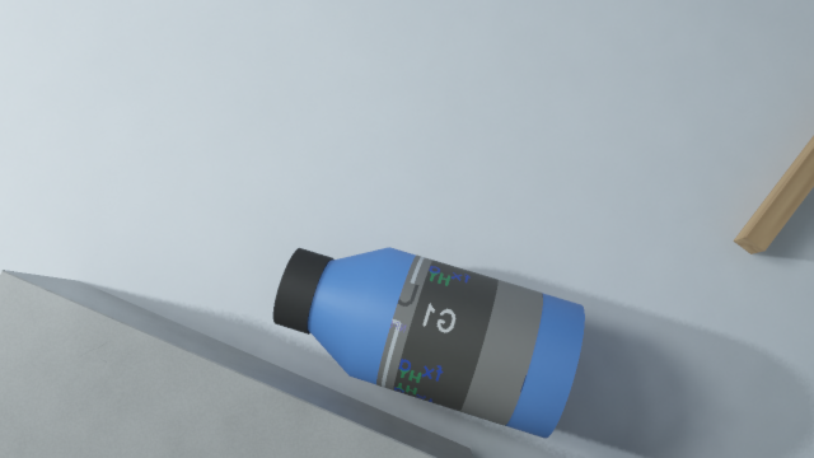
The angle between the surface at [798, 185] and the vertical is 90°.
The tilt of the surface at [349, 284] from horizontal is 35°.
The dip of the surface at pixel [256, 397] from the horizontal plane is 0°.
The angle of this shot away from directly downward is 9°.
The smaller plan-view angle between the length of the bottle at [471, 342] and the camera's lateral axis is 17°.
